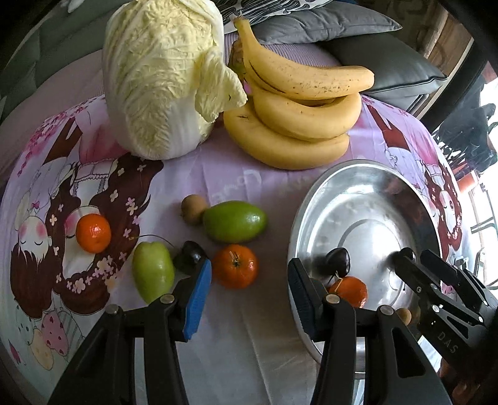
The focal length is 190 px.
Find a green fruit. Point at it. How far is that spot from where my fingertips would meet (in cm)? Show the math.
Where the fingertips would meet: pixel (247, 263), depth ≈ 13.1 cm
Green fruit: pixel (230, 221), depth ≈ 15.2 cm
Ahead = object depth - fingertip depth = 15.2 - 13.1 = 2.1 cm
Right of the fingertips ≈ -1.4 cm
Down from the fingertips ≈ -2.9 cm
Straight-line distance = √(ahead² + right² + down²) = √(2.1² + (-1.4)² + (-2.9)²) = 3.8 cm
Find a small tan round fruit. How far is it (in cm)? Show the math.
Location: (194, 204)
Edges: (186, 222), (199, 195)
Size in the image = √((199 - 186)² + (222 - 195)²) = 30 px
Physical size ≈ 2.7 cm
Distance from the camera = focal length · physical size / size in the image = 190 · 2.7 / 30 = 17.1 cm
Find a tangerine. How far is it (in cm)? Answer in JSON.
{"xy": [92, 226], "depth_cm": 13.8}
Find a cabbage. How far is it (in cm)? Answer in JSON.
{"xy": [168, 82], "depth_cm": 9.8}
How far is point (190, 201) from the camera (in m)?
0.163
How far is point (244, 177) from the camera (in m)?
0.194
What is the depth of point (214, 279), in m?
0.160
